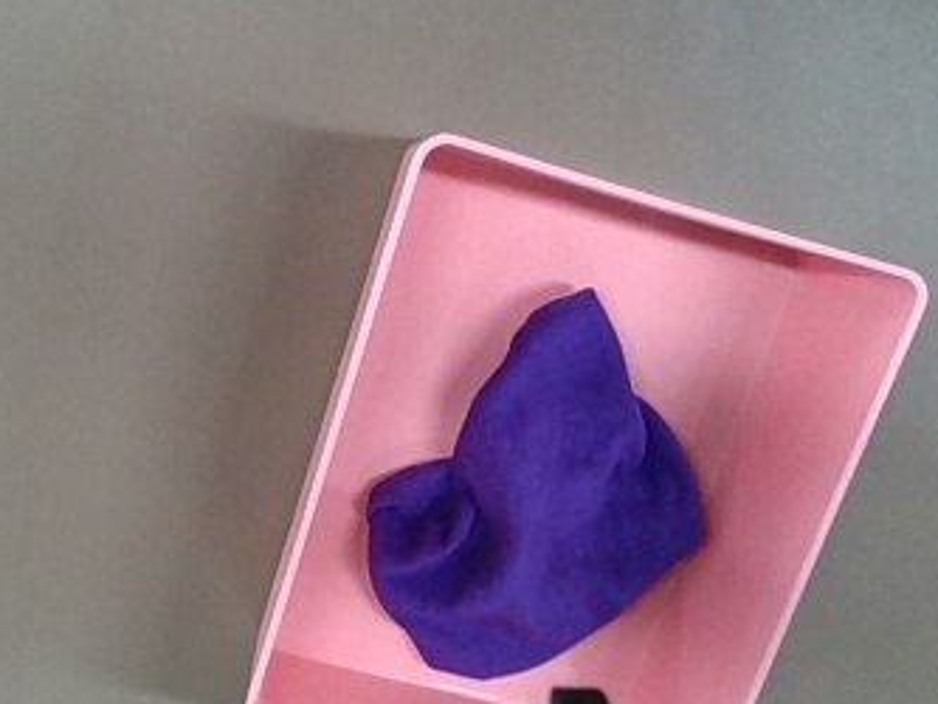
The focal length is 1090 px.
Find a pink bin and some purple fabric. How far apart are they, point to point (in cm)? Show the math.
Pink bin: pixel (764, 339), depth ≈ 59.4 cm
Purple fabric: pixel (519, 542), depth ≈ 57.9 cm
Gap across the image ≈ 17.4 cm
Depth gap = 59.4 − 57.9 = 1.5 cm
Total distance = √(gap across the image² + depth gap²) = √(17.4² + 1.5²) = 17.5 cm
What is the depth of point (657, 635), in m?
0.634
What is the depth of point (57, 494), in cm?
60.3
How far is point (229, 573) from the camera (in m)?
0.619
